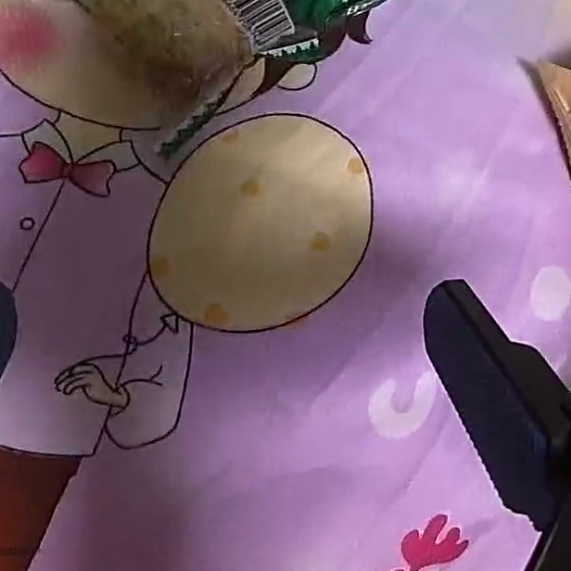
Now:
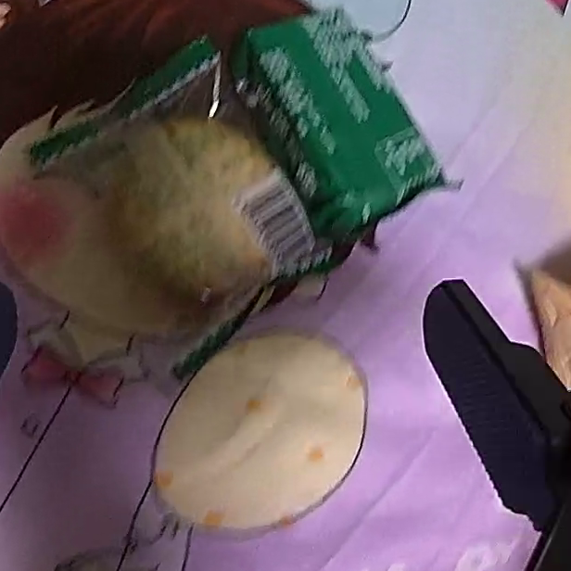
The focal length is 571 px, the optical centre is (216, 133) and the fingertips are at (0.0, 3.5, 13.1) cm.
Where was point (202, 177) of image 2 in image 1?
out of view
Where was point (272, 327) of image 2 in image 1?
[263, 113]
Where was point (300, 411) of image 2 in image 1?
[301, 196]
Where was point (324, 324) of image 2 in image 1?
[318, 109]
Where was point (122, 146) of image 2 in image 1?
out of view
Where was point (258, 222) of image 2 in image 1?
[233, 2]
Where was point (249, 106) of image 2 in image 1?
out of view
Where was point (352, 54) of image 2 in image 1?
out of view
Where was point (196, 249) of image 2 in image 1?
[173, 30]
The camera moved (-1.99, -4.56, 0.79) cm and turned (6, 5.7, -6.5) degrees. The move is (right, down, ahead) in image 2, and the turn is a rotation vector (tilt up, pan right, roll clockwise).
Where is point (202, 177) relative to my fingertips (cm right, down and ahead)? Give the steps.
In image 1: out of view, so can't triangulate
Estimated depth: about 15.8 cm
Right of the camera = (x - centre x) * depth / focal length = (202 - 216) * 15.8 / 571 = -0.4 cm
Down from the camera = (y - centre y) * depth / focal length = (177 - 133) * 15.8 / 571 = 1.2 cm
From the fingertips = (right, down, depth) - fingertips = (-0.4, 1.2, 15.8) - (0.0, 3.5, 13.1) = (-0.4, -2.3, 2.7) cm
Between the fingers? no
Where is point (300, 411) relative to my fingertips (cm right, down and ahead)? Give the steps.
In image 1: (301, 196)
Lens distortion: too large to triangulate
Estimated depth: about 15.3 cm
Right of the camera: about 2.5 cm
Down from the camera: about 8.2 cm
From the fingertips = (right, down, depth) - fingertips = (2.5, 8.2, 15.3) - (0.0, 3.5, 13.1) = (2.5, 4.7, 2.2) cm
Between the fingers? no
